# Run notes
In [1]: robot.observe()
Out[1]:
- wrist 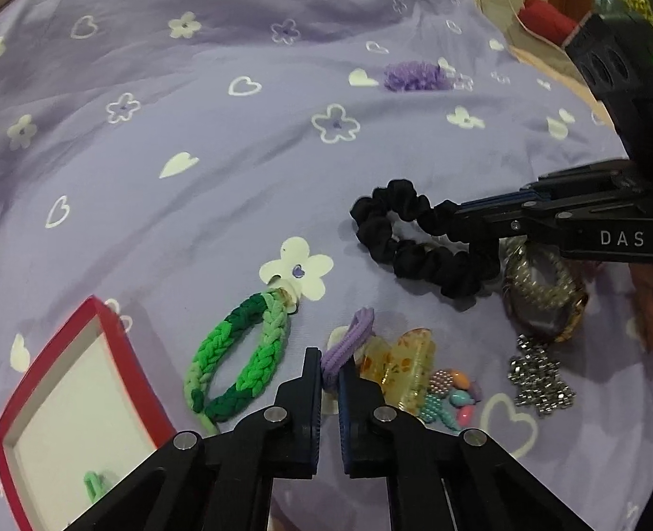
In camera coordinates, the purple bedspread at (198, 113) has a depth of 0.259 metres.
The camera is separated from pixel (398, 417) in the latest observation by 0.076 metres.
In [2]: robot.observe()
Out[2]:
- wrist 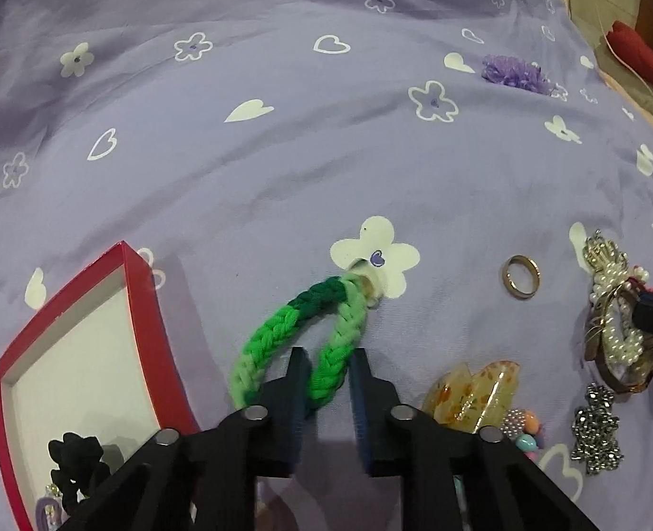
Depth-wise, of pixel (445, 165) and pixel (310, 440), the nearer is pixel (310, 440).
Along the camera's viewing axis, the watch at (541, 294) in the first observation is 0.149 metres out.
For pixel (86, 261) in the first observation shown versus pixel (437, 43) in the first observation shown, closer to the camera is pixel (86, 261) in the first observation shown.
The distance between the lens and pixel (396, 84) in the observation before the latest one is 0.287 metres.
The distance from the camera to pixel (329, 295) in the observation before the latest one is 0.164 metres.
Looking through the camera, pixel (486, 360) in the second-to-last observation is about 0.137 metres away.
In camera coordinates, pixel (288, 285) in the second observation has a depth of 0.140 metres.
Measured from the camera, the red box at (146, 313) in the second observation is 0.126 metres away.
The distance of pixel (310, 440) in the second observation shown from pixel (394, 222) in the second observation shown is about 0.113 metres.
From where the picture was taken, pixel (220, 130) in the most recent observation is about 0.190 metres away.
